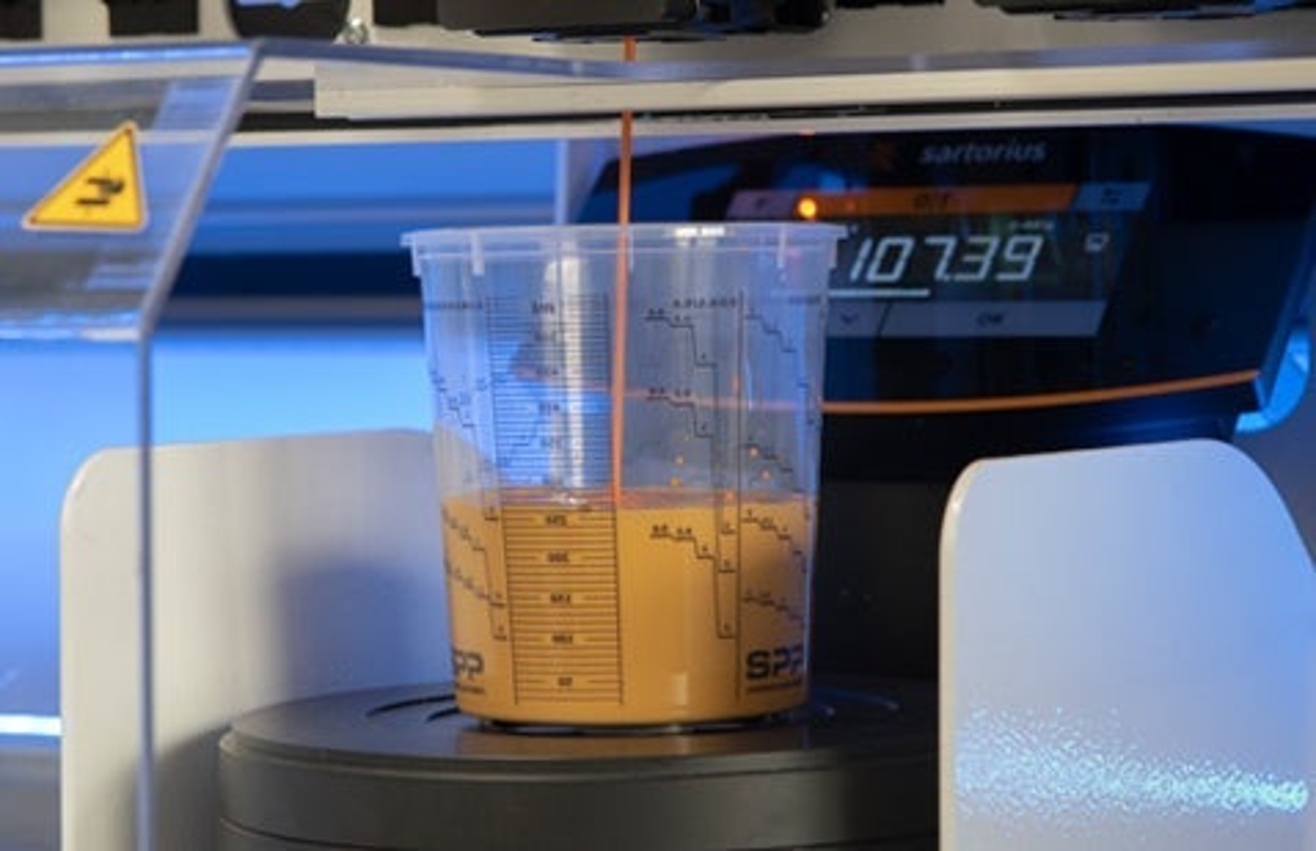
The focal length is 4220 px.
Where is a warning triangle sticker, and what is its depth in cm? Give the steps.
Pixel: (97, 191)
Edges: (31, 229), (139, 161)
Size in pixels = √((139 − 31)² + (229 − 161)²) = 128 px
Physical size ≈ 2.7 cm
Distance = focal length × physical size ÷ size in pixels = 4220 × 2.7 ÷ 128 = 89.0 cm
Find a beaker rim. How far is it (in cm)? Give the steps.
Pixel: (634, 238)
Edges: (403, 243), (843, 232)
Size in pixels = √((843 − 403)² + (243 − 232)²) = 440 px
Physical size ≈ 10.4 cm
Distance = focal length × physical size ÷ size in pixels = 4220 × 10.4 ÷ 440 = 99.7 cm
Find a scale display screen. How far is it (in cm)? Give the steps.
Pixel: (973, 254)
Edges: (730, 210), (1121, 254)
Size in pixels = √((1121 − 730)² + (254 − 210)²) = 393 px
Physical size ≈ 11.4 cm
Distance = focal length × physical size ÷ size in pixels = 4220 × 11.4 ÷ 393 = 122.4 cm
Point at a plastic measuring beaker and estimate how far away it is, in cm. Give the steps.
Pixel: (626, 466)
Edges: (626, 229), (626, 720)
Size in pixels = 720 − 229 = 491 px
Physical size ≈ 11.6 cm
Distance = focal length × physical size ÷ size in pixels = 4220 × 11.6 ÷ 491 = 99.7 cm
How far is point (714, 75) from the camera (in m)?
1.103
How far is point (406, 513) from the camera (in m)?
1.140
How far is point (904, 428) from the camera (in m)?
1.211
